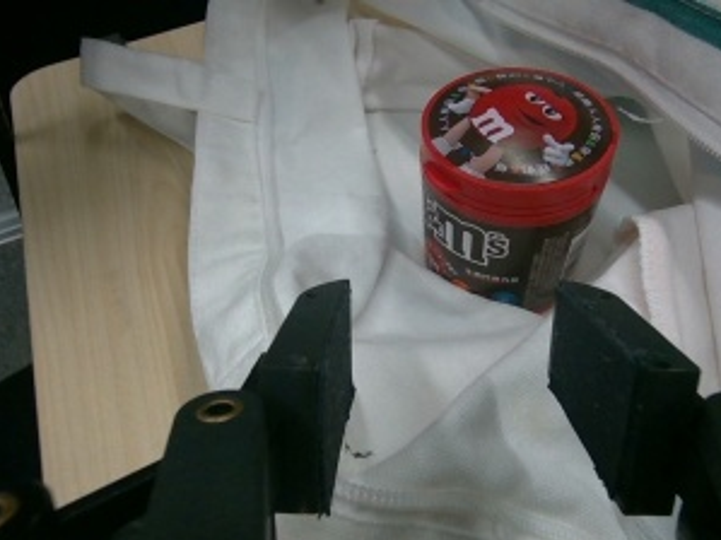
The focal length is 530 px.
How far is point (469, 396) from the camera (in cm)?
12.3
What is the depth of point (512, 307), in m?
0.192
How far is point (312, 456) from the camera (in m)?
0.074
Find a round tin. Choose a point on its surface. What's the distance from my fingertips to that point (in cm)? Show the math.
Where the fingertips would meet: pixel (448, 319), depth ≈ 11.2 cm
Round tin: pixel (519, 126), depth ≈ 16.7 cm
Forward = object depth - fingertip depth = 16.7 - 11.2 = 5.5 cm
Right of the fingertips ≈ 2.7 cm
Down from the fingertips ≈ -5.8 cm
Total distance = sqrt(forward^2 + right^2 + down^2) = sqrt(5.5^2 + 2.7^2 + (-5.8)^2) = 8.4 cm
